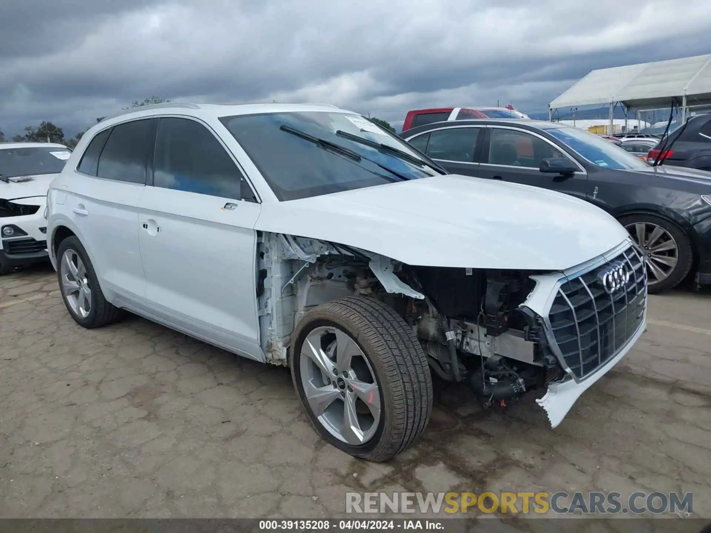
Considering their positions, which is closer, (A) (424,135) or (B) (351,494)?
(B) (351,494)

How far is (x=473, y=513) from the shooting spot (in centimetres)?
242

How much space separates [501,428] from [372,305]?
1.06m

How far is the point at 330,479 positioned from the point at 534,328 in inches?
47.3

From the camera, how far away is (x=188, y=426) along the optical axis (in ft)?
10.5

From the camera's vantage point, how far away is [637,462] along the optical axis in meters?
2.70

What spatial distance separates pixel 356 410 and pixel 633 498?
1306mm

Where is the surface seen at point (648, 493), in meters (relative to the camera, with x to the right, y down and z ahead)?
(1.31, 1.02, 2.49)

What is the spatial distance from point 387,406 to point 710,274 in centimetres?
395

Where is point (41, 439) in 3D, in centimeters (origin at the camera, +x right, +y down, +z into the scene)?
(-176, 97, 312)

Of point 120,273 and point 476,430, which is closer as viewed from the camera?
point 476,430

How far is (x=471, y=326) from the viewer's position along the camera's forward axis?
2.66m

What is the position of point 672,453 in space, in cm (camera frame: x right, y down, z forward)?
(157, 92, 275)

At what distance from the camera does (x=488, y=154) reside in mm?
6164

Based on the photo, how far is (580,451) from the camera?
2814 mm

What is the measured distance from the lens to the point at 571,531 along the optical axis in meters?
2.30

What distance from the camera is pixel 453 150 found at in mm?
6480

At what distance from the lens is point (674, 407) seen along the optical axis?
317 cm

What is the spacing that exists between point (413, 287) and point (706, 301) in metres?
3.72

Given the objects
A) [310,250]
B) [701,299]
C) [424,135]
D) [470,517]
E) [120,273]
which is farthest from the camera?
[424,135]

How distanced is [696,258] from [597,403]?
8.76 feet

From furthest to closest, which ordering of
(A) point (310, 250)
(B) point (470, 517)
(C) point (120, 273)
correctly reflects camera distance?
1. (C) point (120, 273)
2. (A) point (310, 250)
3. (B) point (470, 517)

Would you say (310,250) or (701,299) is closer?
(310,250)
